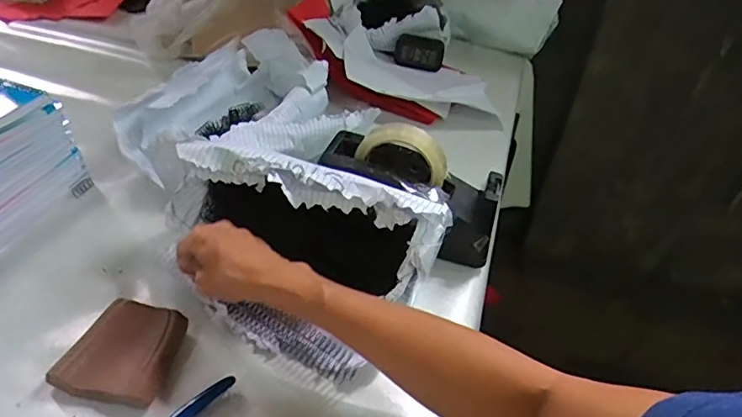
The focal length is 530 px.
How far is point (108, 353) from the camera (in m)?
0.445
